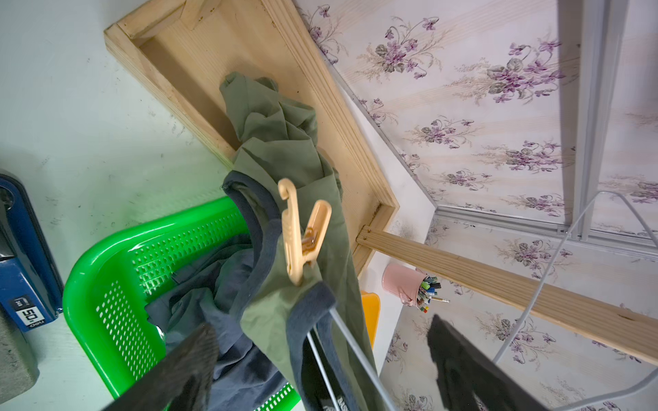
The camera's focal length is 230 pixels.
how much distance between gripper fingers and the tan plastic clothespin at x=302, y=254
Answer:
6.6 cm.
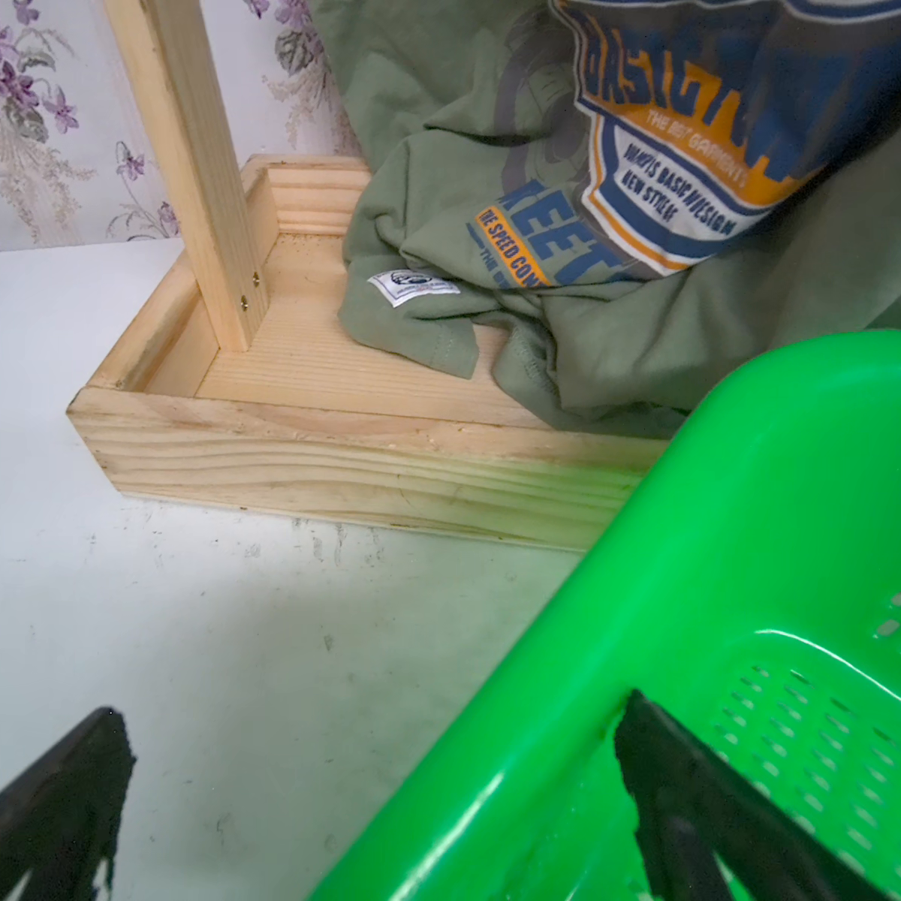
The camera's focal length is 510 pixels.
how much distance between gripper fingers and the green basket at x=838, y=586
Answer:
15.3 cm.
